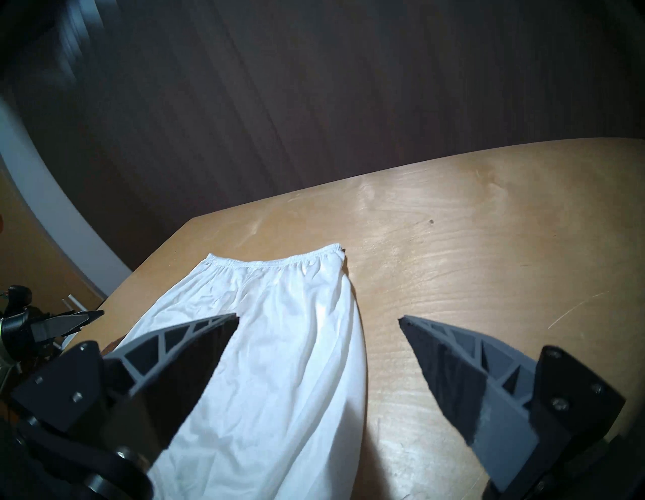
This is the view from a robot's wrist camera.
Checking: how far is the spot at pixel (335,165) from the spot at pixel (459,174) (meters)? Answer in JSON.
=> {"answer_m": 0.818}
Using depth, how far is the spot at pixel (109,300) from the spot at pixel (227,375) (meters)? Answer in JSON.
=> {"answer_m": 0.583}
I need the actual distance from the spot at pixel (130,85) to the spot at pixel (137,213), not the on-screen one. I need it in meters. Answer in JSON.
=> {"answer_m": 1.126}
Which is closest to the camera between the spot at pixel (227,375) and the spot at pixel (137,213)? Answer in JSON.
=> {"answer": "spot at pixel (227,375)"}
Pick the nearer of the spot at pixel (335,165) and the spot at pixel (459,174). Answer in JSON.
=> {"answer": "spot at pixel (459,174)"}
